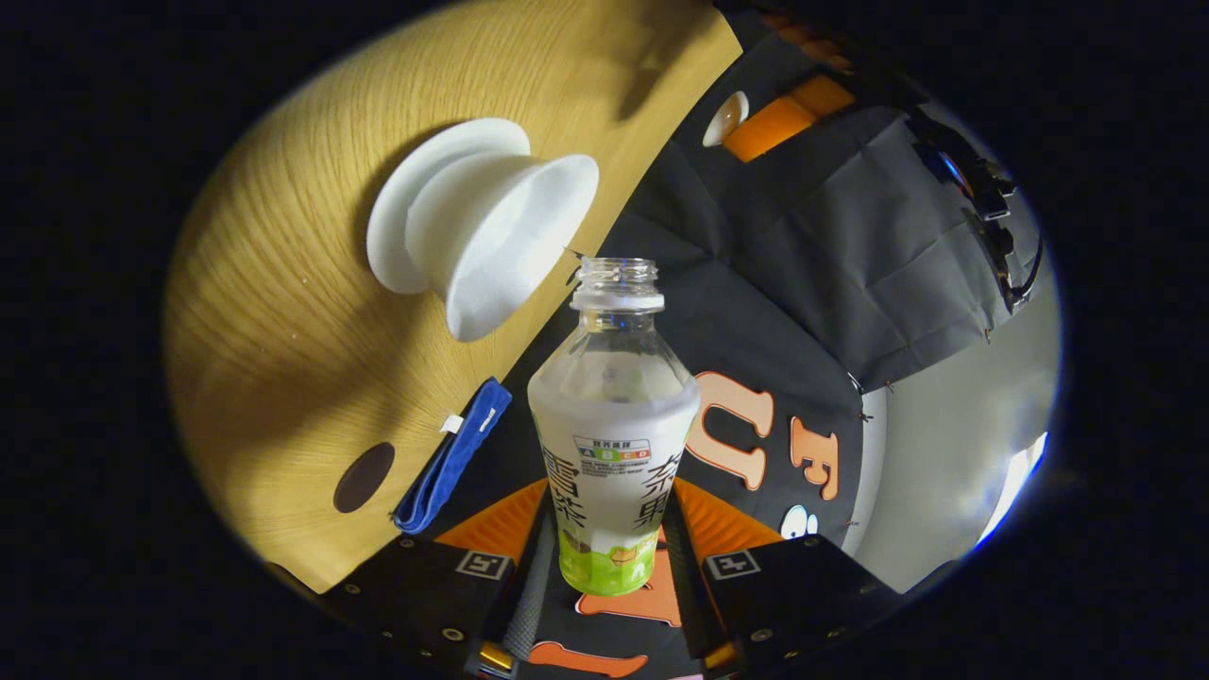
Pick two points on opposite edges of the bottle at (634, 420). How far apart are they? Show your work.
Physical size: about 5.0 cm
Edges: (539, 439), (698, 408)
Size in pixels = sqrt((698 - 539)^2 + (439 - 408)^2) = 162 px
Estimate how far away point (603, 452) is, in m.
0.081
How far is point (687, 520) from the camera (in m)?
0.094
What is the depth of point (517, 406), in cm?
59.5
